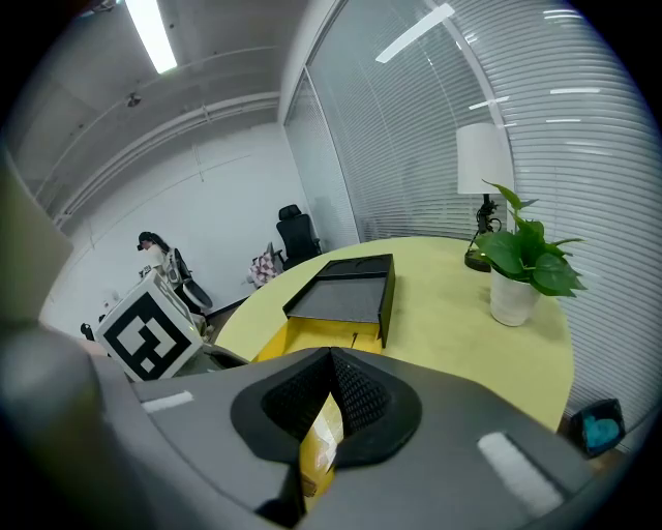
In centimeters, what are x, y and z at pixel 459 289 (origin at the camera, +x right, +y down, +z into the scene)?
(30.9, 5.4, 31.3)

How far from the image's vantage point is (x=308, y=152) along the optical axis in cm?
150.8

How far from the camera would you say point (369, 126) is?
0.738 m

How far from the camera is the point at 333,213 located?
1.601 m

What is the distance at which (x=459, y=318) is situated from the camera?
24.3cm

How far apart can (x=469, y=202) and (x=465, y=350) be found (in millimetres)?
625

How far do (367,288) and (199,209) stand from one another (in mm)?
2617

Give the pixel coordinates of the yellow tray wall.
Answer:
(316, 455)

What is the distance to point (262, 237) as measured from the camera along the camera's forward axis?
2.214 metres

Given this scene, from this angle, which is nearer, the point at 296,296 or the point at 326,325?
the point at 326,325

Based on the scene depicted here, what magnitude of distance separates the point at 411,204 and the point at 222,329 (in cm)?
102.4

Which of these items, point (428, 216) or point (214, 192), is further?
point (214, 192)

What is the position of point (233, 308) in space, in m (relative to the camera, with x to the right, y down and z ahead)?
(-1.577, 0.675, 2.231)

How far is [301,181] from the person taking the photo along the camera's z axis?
2.044 m

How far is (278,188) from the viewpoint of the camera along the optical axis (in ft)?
6.885

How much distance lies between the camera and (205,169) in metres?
1.672

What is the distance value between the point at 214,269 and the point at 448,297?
269.1cm
